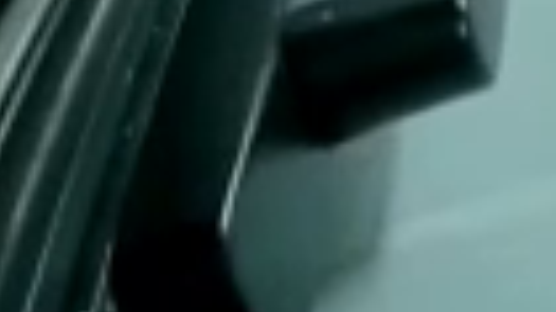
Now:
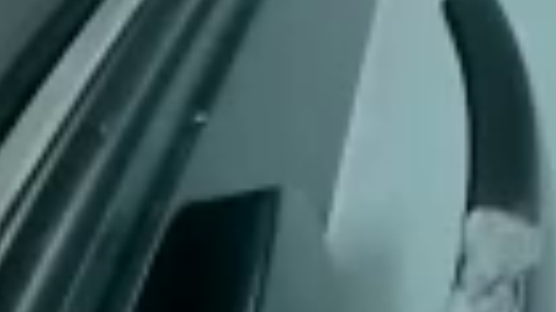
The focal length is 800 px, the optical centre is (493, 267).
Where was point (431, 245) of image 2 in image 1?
hidden
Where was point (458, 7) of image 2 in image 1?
out of view
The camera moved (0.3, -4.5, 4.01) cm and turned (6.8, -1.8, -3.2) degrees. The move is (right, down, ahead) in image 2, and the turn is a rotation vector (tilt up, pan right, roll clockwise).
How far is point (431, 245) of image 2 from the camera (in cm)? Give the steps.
Same point in image 1: hidden, so can't triangulate
Depth by eye ≈ 20.0 cm
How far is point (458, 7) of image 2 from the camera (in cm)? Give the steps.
Same point in image 1: out of view, so can't triangulate
Depth by eye ≈ 17.4 cm
